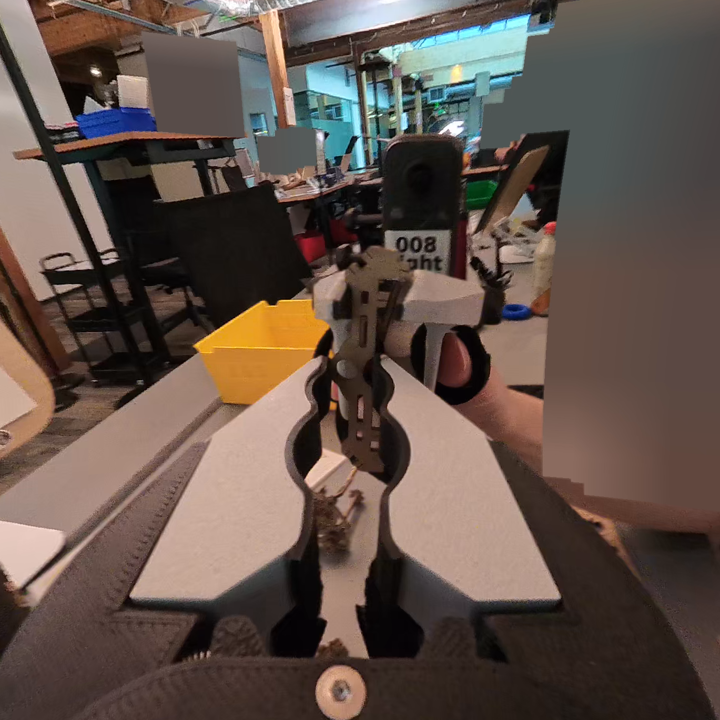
### Which is closest to the camera between the surface at (x=148, y=275) and the grey table seen at (x=112, y=450)?
The closer one is the grey table seen at (x=112, y=450).

### Can you see whether the surface at (x=34, y=399) or the surface at (x=27, y=333) is farther from the camera?
the surface at (x=27, y=333)

### Find the difference in distance from the camera, the surface at (x=28, y=579) versus the surface at (x=329, y=379). (in centimeters)
I'd say 24.6 cm.

